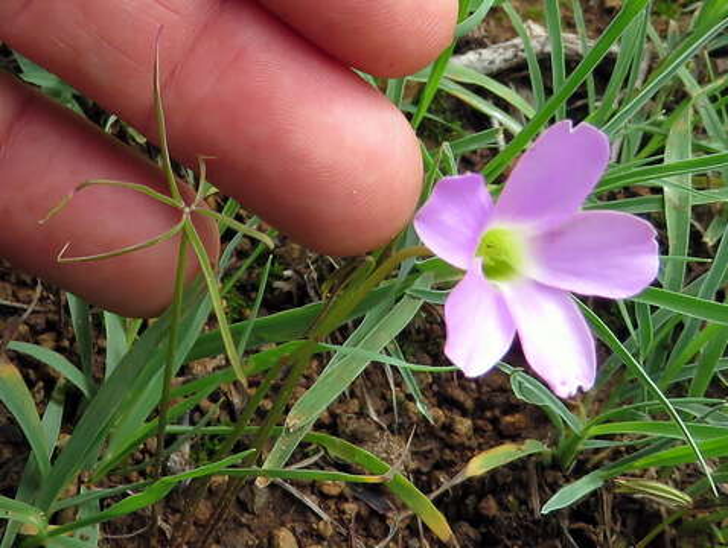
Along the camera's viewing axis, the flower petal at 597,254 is 16.9cm out.
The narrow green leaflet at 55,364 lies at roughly 19.8cm from the camera.
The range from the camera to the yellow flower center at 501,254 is 17.7cm.
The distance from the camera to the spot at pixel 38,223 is 19.0cm.
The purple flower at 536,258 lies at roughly 17.3cm from the camera.
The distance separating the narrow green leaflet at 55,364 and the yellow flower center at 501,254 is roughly 6.1cm.
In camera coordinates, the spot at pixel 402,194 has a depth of 18.8cm.
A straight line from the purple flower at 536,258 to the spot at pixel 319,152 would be 2.9cm long.
